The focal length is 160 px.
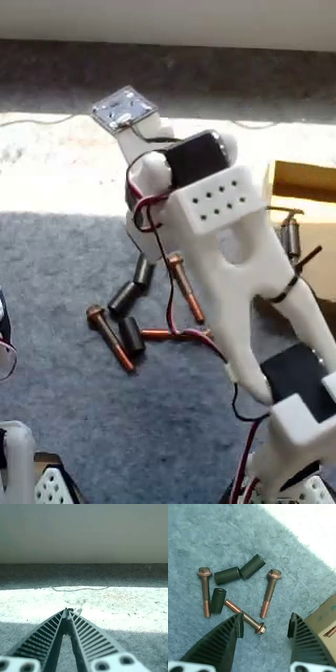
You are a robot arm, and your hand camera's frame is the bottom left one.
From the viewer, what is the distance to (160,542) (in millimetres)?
451

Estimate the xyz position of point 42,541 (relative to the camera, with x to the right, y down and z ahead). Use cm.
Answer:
(-12.9, -14.5, 48.2)

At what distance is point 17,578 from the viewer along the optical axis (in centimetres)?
46.5

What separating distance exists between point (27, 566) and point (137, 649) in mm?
412

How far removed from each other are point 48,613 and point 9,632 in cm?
8.6

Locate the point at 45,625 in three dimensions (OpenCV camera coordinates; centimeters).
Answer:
(-2.7, 2.6, 11.0)

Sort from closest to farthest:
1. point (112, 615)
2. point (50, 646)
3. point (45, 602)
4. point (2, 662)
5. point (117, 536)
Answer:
point (2, 662)
point (50, 646)
point (112, 615)
point (45, 602)
point (117, 536)

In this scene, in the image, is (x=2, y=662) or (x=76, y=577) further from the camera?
(x=76, y=577)

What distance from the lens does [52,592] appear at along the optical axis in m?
0.403

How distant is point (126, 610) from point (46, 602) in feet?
0.605

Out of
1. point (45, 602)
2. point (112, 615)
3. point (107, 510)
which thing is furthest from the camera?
point (107, 510)

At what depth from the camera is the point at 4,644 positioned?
289mm

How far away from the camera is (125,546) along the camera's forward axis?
1.535ft

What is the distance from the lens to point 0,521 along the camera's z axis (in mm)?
457

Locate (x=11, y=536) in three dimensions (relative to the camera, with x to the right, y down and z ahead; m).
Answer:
(-0.225, -0.160, 0.483)

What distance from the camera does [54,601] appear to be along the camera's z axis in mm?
376

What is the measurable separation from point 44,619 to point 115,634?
0.149m

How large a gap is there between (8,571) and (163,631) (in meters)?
0.464

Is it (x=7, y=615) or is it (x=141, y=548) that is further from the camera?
(x=141, y=548)

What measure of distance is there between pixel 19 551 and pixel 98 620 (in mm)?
360

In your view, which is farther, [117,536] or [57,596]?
[117,536]

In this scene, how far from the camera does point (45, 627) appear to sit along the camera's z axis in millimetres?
106

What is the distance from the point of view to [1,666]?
69 mm
